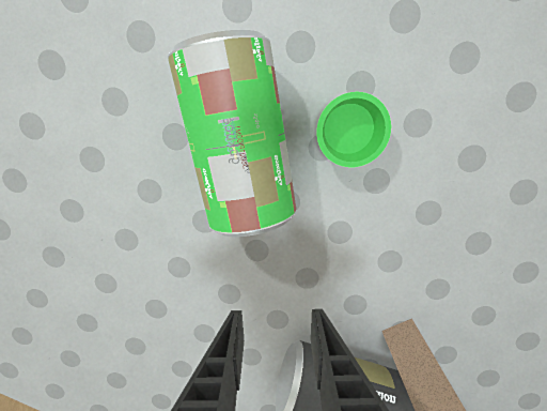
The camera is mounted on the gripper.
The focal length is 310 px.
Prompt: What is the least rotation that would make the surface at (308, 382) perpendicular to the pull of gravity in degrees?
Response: 47

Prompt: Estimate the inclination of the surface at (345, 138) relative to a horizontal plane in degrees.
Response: 0

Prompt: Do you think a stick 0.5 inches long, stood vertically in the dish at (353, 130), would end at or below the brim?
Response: Yes

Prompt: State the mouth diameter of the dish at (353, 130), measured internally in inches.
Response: 1.7

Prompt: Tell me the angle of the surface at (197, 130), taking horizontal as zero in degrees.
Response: 36

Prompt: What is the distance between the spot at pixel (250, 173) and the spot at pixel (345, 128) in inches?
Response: 3.7

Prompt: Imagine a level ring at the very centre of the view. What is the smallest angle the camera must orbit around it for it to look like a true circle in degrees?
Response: 18

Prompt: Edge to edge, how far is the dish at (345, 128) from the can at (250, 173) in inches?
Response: 0.9

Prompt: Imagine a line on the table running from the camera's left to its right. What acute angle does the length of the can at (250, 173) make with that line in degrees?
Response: 80

